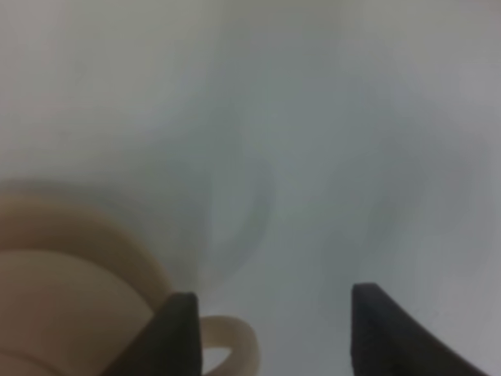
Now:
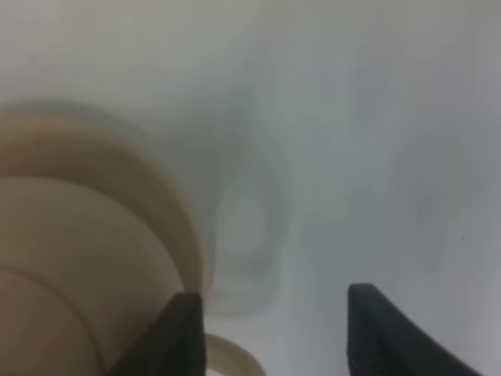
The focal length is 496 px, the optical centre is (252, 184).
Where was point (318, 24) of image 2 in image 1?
[319, 109]
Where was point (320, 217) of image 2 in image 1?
[311, 284]
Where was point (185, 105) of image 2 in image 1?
[193, 174]
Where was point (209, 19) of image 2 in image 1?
[223, 98]
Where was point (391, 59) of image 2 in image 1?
[380, 144]
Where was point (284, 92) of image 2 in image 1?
[285, 168]
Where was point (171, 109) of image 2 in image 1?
[180, 177]
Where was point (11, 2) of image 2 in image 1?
[38, 67]
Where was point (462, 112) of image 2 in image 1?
[438, 195]
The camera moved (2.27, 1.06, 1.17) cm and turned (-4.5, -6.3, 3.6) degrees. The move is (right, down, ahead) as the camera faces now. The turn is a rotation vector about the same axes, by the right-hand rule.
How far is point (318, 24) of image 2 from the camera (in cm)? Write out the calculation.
In image 1: (319, 109)
Lens distortion: small
Without the rotation = (319, 109) rotated by (4.5, 6.3, -3.6) degrees = (371, 61)
Parallax in x = 371 - 318 = 53 px
Pixels from centre = 371 - 252 = 119 px
Depth = (focal length * move right - pixels from centre * move ahead) / parallax = (496 * 2.27 - 119 * 1.17) / 53 = (1125.92 - 139.23) / 53 = 986.69 / 53 = 18.6 cm
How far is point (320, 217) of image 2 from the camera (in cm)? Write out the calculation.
In image 1: (311, 284)
Lens distortion: small
Without the rotation = (311, 284) rotated by (4.5, 6.3, -3.6) degrees = (371, 240)
Parallax in x = 371 - 320 = 51 px
Pixels from centre = 371 - 252 = 119 px
Depth = (focal length * move right - pixels from centre * move ahead) / parallax = (496 * 2.27 - 119 * 1.17) / 51 = (1125.92 - 139.23) / 51 = 986.69 / 51 = 19.3 cm
